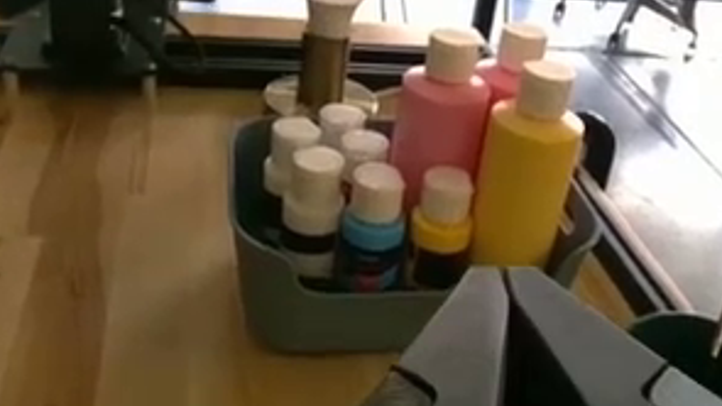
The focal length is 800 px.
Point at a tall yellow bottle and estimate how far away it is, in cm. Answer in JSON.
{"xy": [534, 125], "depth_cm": 40.9}
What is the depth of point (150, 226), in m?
0.517
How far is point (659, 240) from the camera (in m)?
2.198
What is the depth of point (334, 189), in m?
0.419
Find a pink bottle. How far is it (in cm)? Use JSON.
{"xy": [441, 111], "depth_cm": 42.6}
